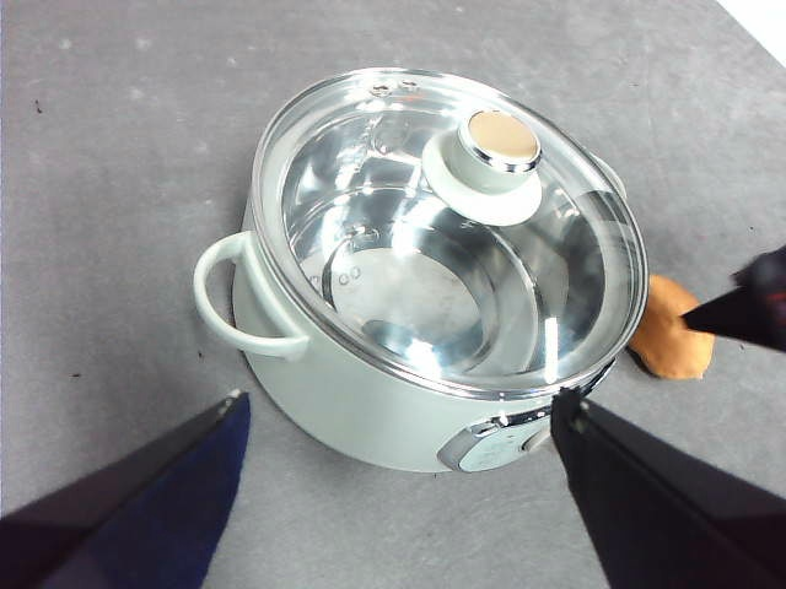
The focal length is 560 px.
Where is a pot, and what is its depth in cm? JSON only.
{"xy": [319, 381], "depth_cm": 29.3}
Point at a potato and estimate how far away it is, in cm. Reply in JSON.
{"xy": [671, 331], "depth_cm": 45.0}
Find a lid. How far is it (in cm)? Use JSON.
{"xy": [370, 246], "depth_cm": 43.8}
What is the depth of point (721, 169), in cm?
69.2
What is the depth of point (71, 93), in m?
0.476
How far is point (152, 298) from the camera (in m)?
0.396
